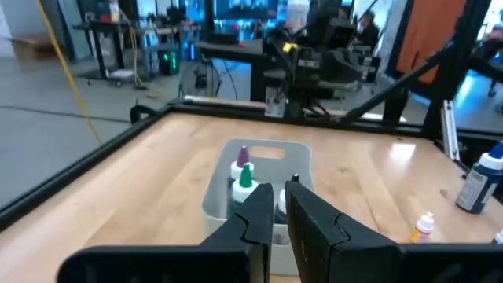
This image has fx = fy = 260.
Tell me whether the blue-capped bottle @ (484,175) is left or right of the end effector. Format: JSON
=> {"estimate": "right"}
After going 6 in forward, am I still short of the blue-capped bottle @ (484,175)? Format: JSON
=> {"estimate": true}
